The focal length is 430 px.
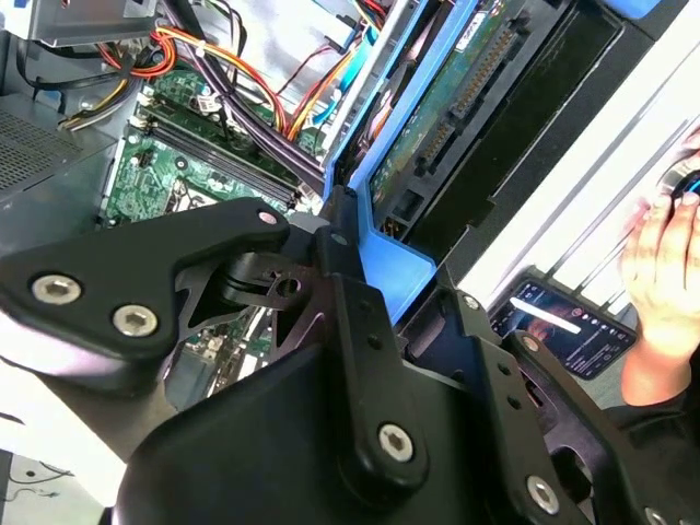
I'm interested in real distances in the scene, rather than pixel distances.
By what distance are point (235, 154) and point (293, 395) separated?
32.2 centimetres

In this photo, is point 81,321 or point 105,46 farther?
point 105,46

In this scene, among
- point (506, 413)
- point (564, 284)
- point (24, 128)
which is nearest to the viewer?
point (506, 413)

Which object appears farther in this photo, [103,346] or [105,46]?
[105,46]

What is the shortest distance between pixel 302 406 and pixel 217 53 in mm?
251

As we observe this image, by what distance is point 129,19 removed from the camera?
284mm

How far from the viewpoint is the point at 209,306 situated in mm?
100

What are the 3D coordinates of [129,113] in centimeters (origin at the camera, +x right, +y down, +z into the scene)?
(-18.9, -12.7, 37.0)

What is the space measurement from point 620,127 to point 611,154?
2.4 centimetres

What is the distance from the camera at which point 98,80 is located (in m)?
0.33

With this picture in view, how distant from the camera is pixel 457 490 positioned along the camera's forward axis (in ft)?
0.23

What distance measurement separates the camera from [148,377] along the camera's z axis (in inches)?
2.61

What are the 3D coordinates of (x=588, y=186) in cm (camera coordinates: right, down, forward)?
(22.1, -6.8, 39.7)

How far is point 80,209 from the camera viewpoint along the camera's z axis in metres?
0.37

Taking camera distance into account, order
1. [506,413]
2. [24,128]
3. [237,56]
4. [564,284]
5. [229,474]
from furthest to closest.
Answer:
1. [564,284]
2. [24,128]
3. [237,56]
4. [506,413]
5. [229,474]

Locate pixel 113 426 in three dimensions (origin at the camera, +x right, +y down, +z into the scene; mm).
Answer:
(-35, 24, 63)

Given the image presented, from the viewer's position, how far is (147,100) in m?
0.34

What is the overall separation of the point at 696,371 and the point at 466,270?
44.2cm

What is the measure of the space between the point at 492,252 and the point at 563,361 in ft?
0.54

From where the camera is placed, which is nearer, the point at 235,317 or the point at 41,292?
the point at 41,292

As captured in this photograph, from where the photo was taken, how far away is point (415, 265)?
0.13 m

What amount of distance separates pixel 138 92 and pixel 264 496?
0.36 meters

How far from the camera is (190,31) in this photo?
25.6 centimetres
